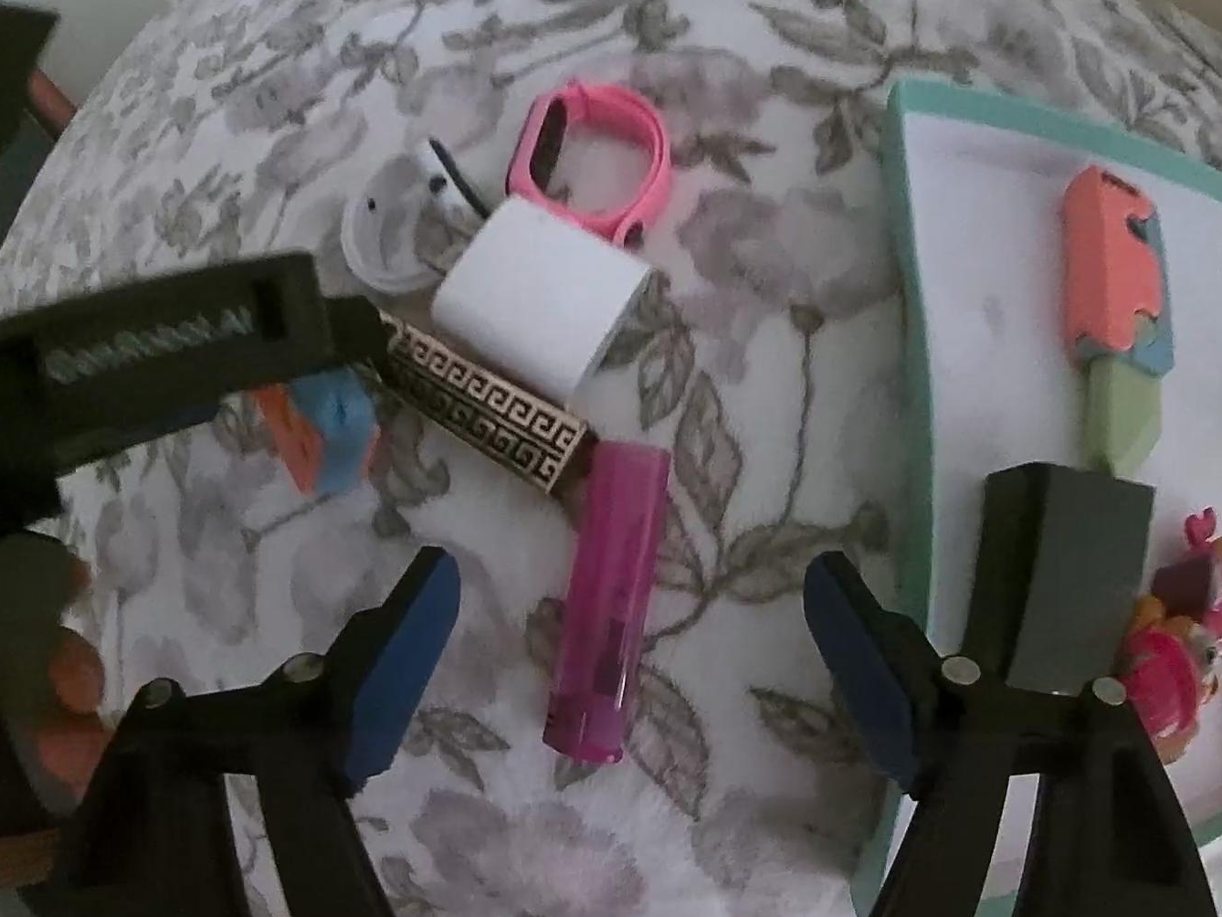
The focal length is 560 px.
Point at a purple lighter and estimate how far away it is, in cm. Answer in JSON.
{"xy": [624, 516], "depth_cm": 13.2}
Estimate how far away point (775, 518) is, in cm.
13.6
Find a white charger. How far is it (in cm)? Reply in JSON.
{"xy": [537, 293], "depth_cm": 13.2}
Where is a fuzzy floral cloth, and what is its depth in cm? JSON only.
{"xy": [761, 1], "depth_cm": 19.2}
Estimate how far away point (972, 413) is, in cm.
13.1
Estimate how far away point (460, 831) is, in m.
0.121
